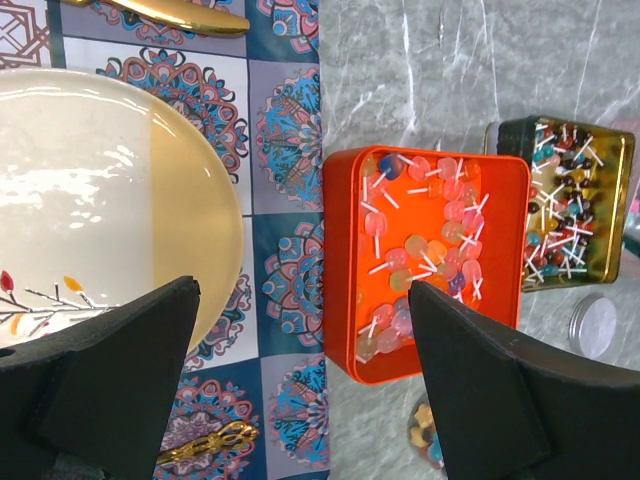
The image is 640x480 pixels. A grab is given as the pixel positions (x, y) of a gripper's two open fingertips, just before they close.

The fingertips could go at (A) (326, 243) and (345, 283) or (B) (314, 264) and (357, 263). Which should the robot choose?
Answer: B

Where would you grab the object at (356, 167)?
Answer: [[304, 227], [365, 220]]

